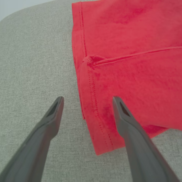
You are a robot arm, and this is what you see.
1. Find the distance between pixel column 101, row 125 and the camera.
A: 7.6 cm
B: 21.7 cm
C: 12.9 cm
C
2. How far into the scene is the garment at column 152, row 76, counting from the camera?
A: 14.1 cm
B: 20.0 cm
A
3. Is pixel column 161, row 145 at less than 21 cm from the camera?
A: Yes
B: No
A
